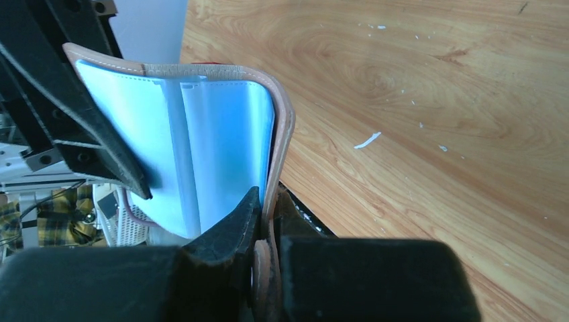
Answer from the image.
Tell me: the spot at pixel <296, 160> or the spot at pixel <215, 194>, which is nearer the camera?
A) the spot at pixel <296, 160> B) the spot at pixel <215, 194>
B
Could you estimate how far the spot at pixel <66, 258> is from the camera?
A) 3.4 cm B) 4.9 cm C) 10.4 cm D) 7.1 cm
A
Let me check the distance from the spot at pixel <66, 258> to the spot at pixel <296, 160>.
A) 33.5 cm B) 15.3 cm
A
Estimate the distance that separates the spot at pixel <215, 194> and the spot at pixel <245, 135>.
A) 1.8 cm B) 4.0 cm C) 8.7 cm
B
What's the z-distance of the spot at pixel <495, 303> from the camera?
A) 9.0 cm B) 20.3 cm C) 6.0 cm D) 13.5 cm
B
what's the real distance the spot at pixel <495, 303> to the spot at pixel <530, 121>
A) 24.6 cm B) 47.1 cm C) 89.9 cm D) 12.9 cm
D
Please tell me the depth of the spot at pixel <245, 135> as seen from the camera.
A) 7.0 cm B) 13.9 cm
B
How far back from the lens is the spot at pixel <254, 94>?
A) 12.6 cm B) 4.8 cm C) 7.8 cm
A
